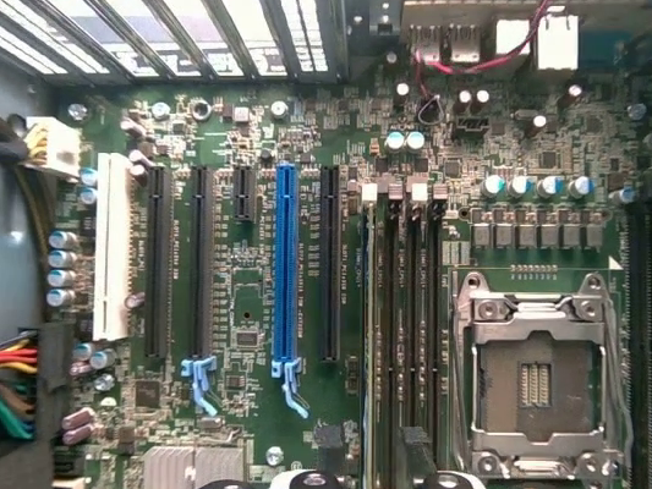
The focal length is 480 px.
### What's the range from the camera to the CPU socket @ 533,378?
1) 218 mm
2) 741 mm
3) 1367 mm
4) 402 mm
1

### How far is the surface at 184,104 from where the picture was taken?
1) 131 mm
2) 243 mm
2

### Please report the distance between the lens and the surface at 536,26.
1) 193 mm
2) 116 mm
1

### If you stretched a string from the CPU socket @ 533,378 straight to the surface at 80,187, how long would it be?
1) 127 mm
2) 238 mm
2

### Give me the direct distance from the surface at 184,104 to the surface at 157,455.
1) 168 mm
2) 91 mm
1

